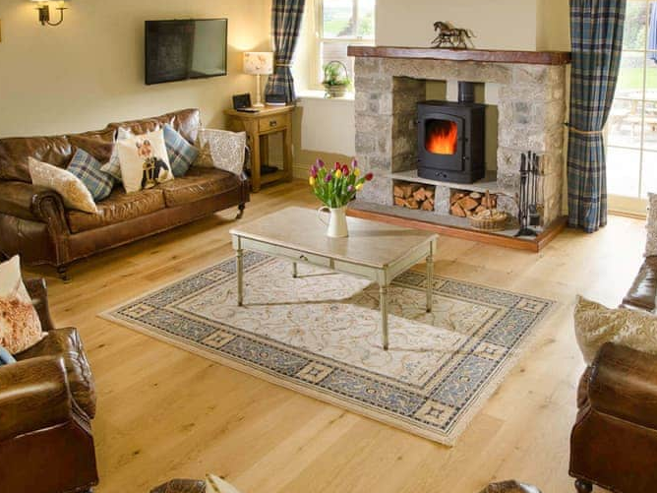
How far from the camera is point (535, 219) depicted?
6132 mm

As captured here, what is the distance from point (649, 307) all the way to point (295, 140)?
16.6ft

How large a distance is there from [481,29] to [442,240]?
166 cm

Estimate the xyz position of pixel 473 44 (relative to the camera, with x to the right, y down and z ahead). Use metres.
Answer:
(1.13, -1.57, 6.20)

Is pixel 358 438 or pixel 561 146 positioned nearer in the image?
pixel 358 438

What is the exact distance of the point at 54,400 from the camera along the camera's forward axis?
9.11 feet

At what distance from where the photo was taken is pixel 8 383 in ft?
8.85

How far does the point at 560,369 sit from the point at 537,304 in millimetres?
879

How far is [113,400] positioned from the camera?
3.87m

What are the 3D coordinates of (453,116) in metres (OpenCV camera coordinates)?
(1.02, -1.06, 6.46)

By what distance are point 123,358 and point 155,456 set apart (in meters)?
1.02

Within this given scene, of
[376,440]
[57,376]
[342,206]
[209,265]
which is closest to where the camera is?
[57,376]

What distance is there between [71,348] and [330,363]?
1.38m

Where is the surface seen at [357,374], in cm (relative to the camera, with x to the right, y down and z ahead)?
(15, 65, 406)

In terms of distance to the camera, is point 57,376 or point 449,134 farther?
point 449,134

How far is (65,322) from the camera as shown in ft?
15.8

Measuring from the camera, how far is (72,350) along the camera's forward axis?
3.37m

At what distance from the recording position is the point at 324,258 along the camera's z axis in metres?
4.42

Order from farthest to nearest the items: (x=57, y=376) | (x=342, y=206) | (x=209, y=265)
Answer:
1. (x=209, y=265)
2. (x=342, y=206)
3. (x=57, y=376)

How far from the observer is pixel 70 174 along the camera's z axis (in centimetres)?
552

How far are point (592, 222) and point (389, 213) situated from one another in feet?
5.38

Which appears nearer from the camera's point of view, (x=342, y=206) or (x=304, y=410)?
(x=304, y=410)

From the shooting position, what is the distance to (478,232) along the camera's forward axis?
242 inches
